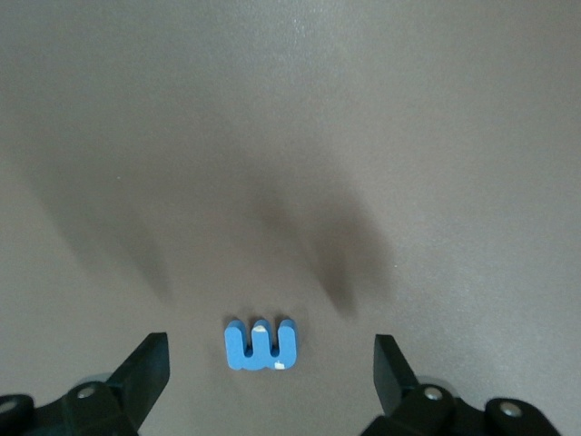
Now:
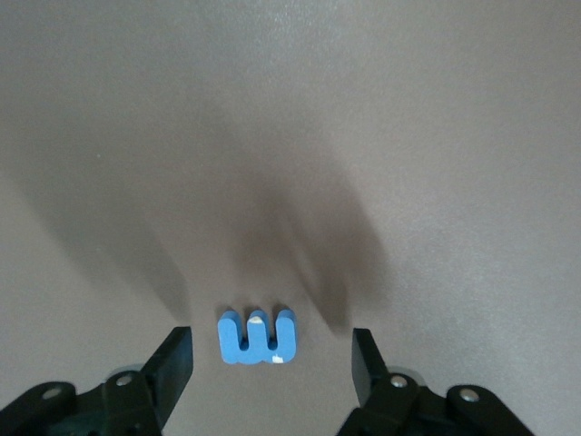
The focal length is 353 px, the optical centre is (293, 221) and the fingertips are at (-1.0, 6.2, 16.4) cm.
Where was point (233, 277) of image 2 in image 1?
[238, 287]
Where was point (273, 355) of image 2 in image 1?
[275, 362]
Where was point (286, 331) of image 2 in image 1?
[287, 339]
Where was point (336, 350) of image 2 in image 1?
[334, 357]
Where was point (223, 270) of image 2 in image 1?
[230, 281]
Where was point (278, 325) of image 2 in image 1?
[280, 333]
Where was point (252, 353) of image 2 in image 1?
[256, 360]
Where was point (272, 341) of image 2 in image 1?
[274, 348]
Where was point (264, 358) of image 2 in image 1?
[267, 364]
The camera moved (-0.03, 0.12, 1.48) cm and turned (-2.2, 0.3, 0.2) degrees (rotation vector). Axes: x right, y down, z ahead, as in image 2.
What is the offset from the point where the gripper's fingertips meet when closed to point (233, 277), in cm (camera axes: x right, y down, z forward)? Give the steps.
Same point in image 1: (238, 287)
Lens distortion: small
Without the rotation = (238, 287) rotated by (2.2, -0.3, -0.2) degrees = (237, 273)
Parallax in x = 237 - 233 = 4 px, too small to triangulate
Depth ≈ 16.7 cm
Right of the camera = (x - centre x) · depth / focal length = (233 - 293) · 16.7 / 353 = -2.8 cm
Down from the camera = (y - centre y) · depth / focal length = (277 - 221) · 16.7 / 353 = 2.6 cm
From the fingertips = (right, down, depth) - fingertips = (-2.8, 2.6, 16.7) - (-1.0, 6.2, 16.4) = (-1.8, -3.6, 0.3) cm
Between the fingers? no
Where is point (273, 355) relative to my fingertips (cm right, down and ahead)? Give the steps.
Same point in image 1: (275, 362)
Lens distortion: small
Without the rotation = (275, 362) rotated by (2.2, -0.3, -0.2) degrees = (274, 347)
Parallax in y = 347 - 355 = -8 px, too small to triangulate
Depth ≈ 16.5 cm
Right of the camera = (x - centre x) · depth / focal length = (273 - 293) · 16.5 / 353 = -0.9 cm
Down from the camera = (y - centre y) · depth / focal length = (355 - 221) · 16.5 / 353 = 6.3 cm
From the fingertips = (right, down, depth) - fingertips = (-0.9, 6.3, 16.5) - (-1.0, 6.2, 16.4) = (0.1, 0.1, 0.1) cm
Between the fingers? yes
